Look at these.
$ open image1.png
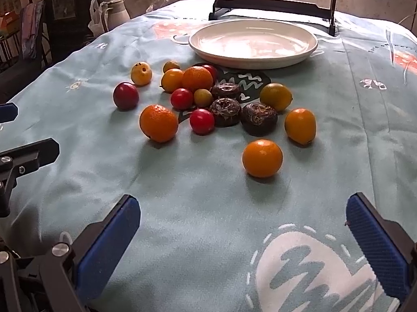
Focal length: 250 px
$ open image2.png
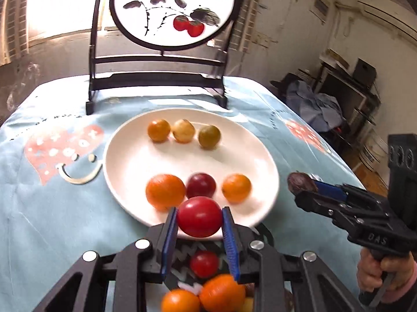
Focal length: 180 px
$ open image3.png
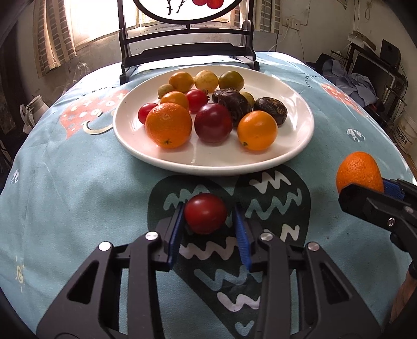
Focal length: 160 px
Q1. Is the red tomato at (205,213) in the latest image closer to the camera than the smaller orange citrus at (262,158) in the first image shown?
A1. Yes

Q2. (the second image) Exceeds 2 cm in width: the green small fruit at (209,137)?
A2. Yes

